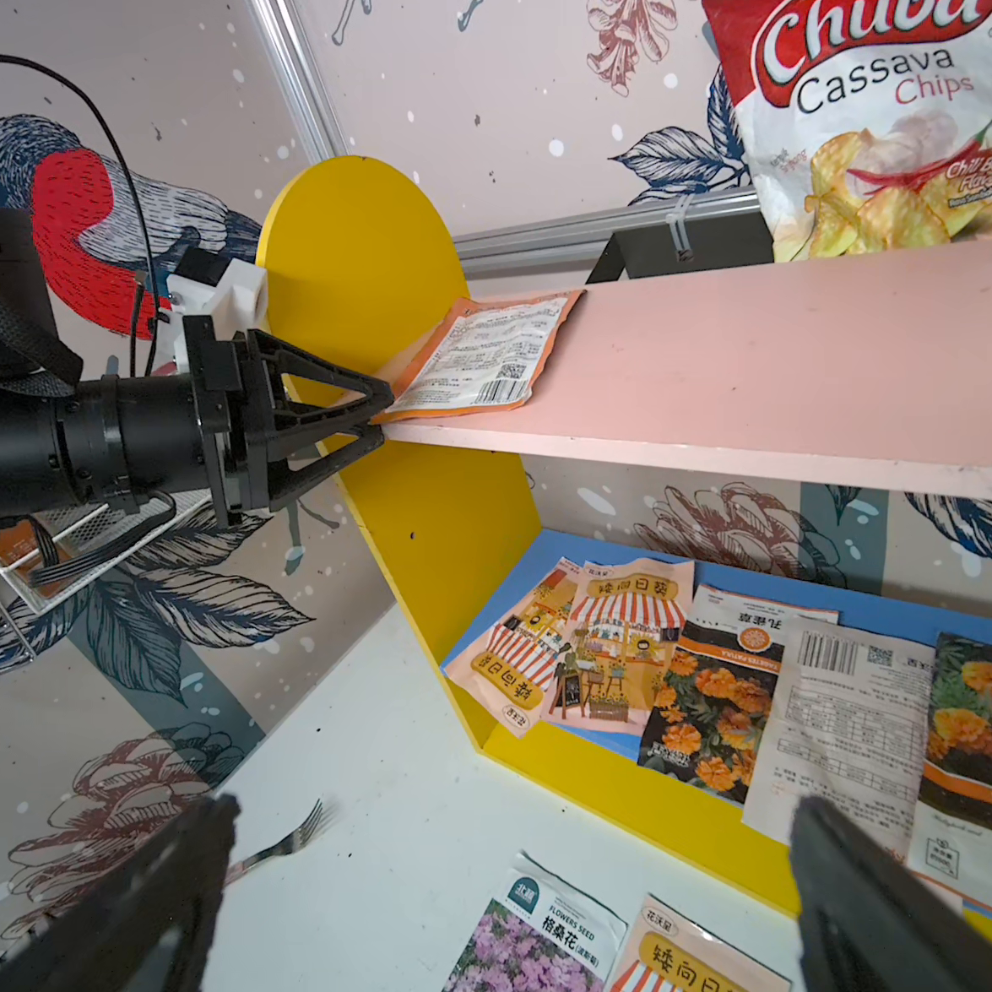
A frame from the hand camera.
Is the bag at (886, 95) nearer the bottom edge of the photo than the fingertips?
No.
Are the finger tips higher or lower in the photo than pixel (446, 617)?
Lower.
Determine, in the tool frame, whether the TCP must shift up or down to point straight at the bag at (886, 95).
Up.
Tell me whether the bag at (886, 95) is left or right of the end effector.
Right.
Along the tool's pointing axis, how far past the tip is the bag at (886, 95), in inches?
Roughly 13.4 inches.
